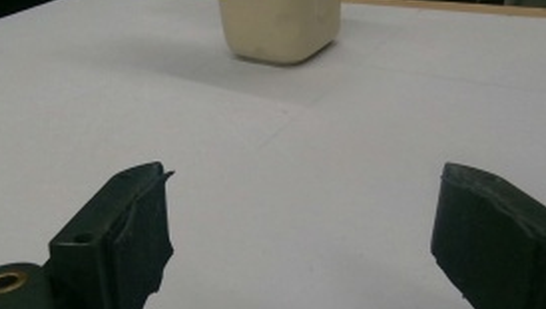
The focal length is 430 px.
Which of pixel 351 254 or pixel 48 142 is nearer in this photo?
pixel 351 254

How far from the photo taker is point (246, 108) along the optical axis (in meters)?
0.30

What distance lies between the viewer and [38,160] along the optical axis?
0.27 meters

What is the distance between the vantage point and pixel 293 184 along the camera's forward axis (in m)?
0.22

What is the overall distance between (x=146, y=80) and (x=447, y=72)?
23.1 centimetres

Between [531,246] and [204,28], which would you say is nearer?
[531,246]

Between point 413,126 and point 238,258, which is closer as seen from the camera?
point 238,258

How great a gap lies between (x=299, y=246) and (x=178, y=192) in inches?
2.97

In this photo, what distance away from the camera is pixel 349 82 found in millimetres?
314

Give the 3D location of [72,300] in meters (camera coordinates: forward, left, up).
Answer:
(0.070, 0.034, -0.024)

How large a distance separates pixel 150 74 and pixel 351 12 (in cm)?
21.3

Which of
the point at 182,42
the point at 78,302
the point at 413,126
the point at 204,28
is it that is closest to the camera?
the point at 78,302

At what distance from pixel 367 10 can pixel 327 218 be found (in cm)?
31.5

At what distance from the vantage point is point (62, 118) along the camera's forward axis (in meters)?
0.31

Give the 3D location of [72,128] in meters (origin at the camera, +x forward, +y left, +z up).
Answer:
(0.296, 0.138, 0.018)

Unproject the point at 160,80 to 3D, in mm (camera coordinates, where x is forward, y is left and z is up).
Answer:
(351, 91, 59)

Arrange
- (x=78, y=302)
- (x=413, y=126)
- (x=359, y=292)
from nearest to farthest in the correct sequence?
(x=78, y=302)
(x=359, y=292)
(x=413, y=126)

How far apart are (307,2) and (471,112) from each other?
14.0 centimetres

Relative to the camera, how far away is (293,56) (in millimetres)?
339

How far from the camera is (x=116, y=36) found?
1.508 ft

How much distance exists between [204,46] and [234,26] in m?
0.07

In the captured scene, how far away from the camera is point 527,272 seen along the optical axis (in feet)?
0.24

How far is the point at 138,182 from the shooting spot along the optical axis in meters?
0.09
